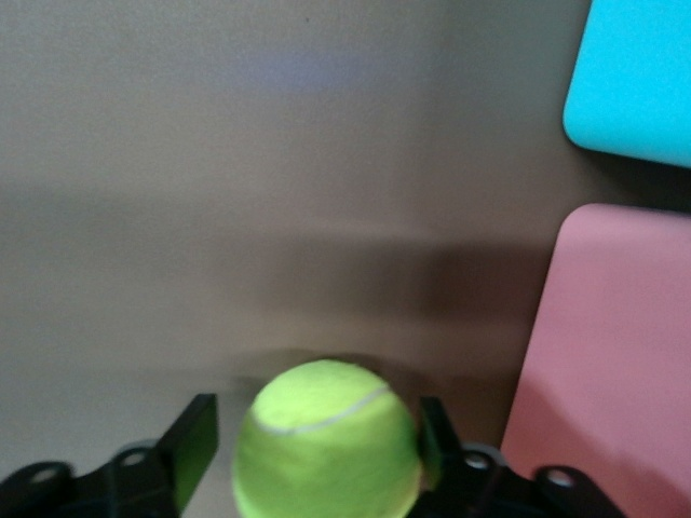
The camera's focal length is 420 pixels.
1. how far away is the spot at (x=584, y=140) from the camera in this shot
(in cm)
about 14.0 cm
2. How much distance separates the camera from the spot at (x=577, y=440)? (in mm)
about 134 mm
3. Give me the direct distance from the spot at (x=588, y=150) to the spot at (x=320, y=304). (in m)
about 0.115 m
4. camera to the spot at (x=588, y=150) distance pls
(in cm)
about 15.2 cm
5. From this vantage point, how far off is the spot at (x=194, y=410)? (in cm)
about 13.9 cm
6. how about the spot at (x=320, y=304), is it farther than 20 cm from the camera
no
